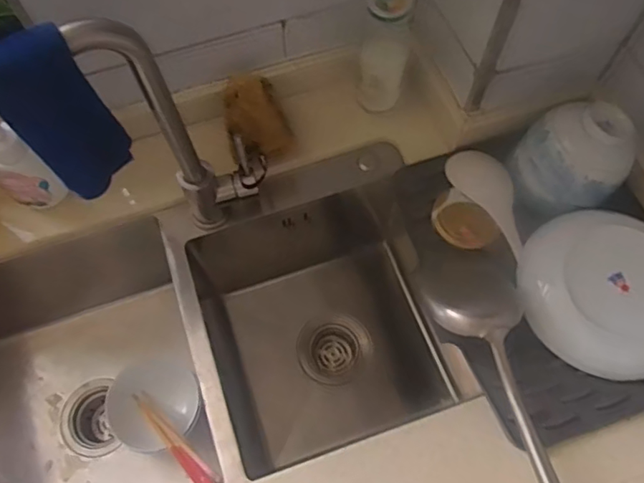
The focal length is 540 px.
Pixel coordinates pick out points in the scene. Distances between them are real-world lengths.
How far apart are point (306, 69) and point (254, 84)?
0.094 meters

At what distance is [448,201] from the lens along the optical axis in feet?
2.171

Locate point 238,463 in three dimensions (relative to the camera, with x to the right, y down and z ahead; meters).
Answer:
(-0.089, 0.237, 0.570)

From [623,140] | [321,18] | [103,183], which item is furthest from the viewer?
[321,18]

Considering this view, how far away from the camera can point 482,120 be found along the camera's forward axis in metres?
0.688

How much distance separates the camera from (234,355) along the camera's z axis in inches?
30.93

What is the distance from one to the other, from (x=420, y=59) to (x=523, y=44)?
0.154 m

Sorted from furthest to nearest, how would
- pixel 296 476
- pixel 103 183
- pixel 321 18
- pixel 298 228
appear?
pixel 298 228 > pixel 321 18 > pixel 296 476 > pixel 103 183

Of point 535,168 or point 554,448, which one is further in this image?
point 535,168

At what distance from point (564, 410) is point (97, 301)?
2.226 ft

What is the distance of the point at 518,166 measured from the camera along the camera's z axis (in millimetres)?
671

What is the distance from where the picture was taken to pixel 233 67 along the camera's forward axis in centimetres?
70.0

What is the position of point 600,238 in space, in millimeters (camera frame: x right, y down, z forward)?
(299, -4, 588)

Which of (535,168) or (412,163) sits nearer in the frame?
(535,168)

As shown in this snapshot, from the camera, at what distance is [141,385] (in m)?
0.737

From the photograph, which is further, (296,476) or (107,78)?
(107,78)

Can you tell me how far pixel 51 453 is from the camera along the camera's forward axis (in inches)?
29.95

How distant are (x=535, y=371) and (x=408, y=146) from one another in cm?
32.6

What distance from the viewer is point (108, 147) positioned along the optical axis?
0.458 meters

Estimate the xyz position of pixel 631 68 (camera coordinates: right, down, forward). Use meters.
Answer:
(0.365, -0.205, 0.647)

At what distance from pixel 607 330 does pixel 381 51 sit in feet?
1.324

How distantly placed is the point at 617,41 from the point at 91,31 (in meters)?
0.579

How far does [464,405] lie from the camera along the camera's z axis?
1.895 ft
